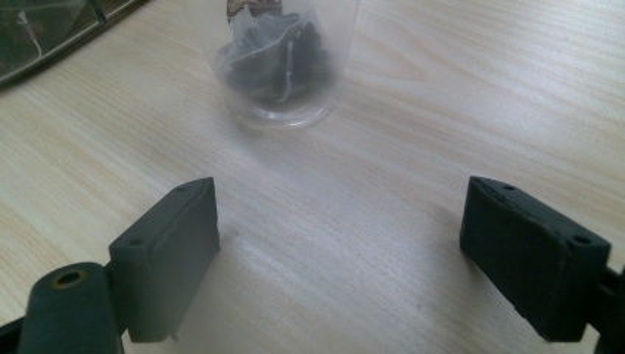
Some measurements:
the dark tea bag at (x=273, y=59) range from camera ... 10.2 cm
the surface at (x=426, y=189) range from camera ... 11.5 cm
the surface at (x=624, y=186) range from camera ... 11.5 cm
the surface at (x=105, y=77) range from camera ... 14.2 cm
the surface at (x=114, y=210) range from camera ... 11.1 cm
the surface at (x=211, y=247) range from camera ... 9.4 cm
